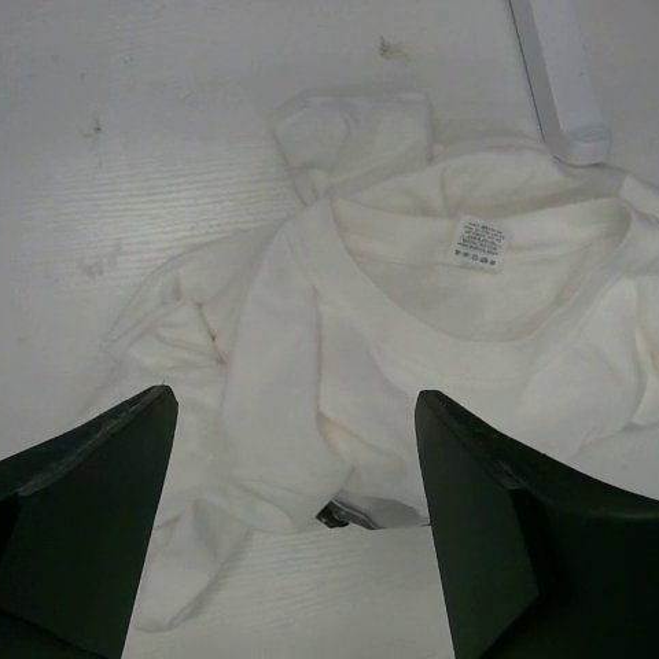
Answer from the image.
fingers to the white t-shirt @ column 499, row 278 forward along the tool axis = 0.132 m
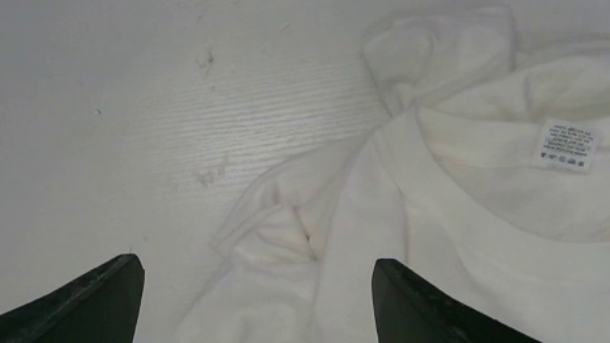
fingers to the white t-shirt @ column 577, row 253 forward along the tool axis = 0.076 m
